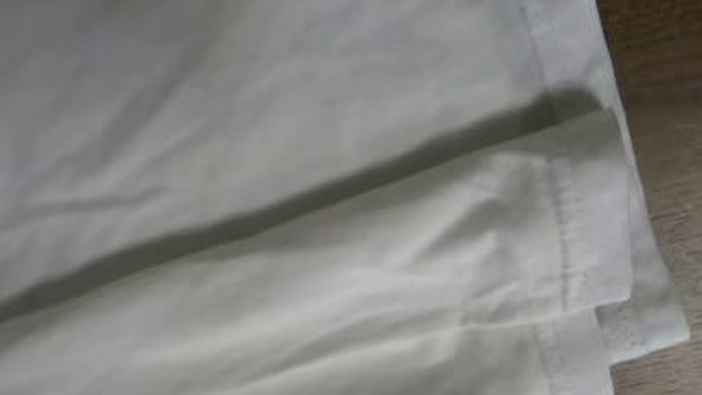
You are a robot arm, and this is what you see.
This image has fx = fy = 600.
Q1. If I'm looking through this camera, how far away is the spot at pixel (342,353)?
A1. Roughly 216 millimeters.

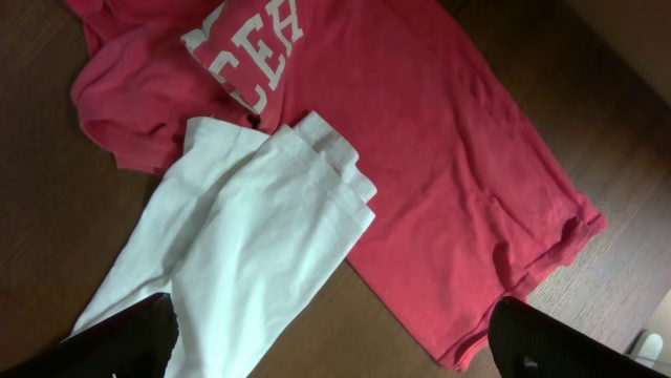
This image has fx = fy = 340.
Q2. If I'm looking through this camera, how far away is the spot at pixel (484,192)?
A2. Roughly 348 millimeters.

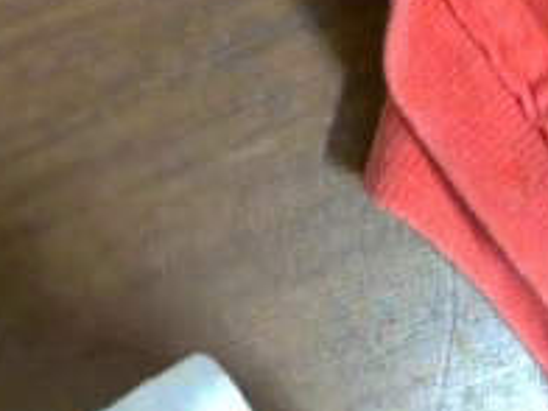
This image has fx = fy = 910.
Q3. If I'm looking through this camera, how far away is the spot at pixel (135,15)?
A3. Roughly 144 millimeters.

